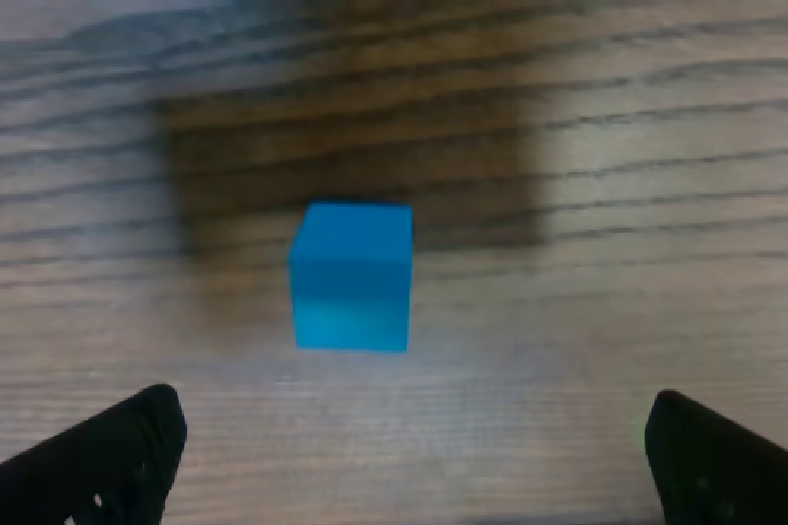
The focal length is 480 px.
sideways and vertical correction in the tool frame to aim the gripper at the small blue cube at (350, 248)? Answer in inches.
It's 0.5 in to the left and 1.1 in up in the gripper's frame.
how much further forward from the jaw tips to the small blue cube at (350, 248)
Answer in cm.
2.0 cm.
